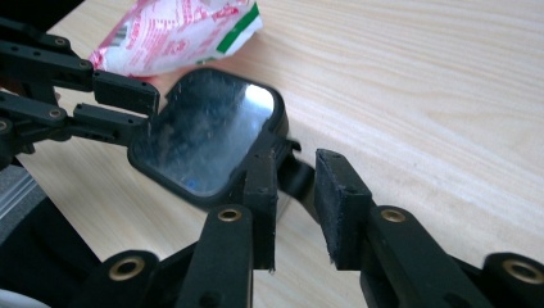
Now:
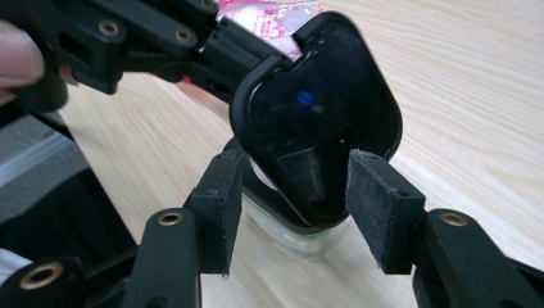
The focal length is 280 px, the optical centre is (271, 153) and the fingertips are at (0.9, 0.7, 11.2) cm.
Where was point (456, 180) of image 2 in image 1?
[393, 129]
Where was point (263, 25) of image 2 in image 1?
[184, 10]
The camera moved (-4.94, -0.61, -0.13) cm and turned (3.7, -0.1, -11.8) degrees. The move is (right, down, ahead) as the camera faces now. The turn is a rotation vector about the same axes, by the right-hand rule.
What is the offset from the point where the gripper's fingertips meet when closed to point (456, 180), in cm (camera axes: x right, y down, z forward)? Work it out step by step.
Match in image 1: (393, 129)
Lens distortion: small
Corrected for the turn = (393, 129) rotated by (-3.7, 0.1, 11.8) degrees = (394, 172)
Parallax in x = 394 - 456 = -62 px
Pixels from centre = 394 - 271 = 123 px
Depth = (focal length * move right - pixels from centre * move ahead) / parallax = (280 * (-4.94) - 123 * (-0.13)) / (-62) = (-1383.2 - (-15.99)) / (-62) = -1367.21 / (-62) = 22.1 cm
Right of the camera = (x - centre x) * depth / focal length = (456 - 271) * 22.1 / 280 = 14.6 cm
Down from the camera = (y - centre y) * depth / focal length = (180 - 153) * 22.1 / 280 = 2.1 cm
From the fingertips = (right, down, depth) - fingertips = (14.6, 2.1, 22.1) - (0.9, 0.7, 11.2) = (13.7, 1.4, 10.9) cm
Between the fingers? no
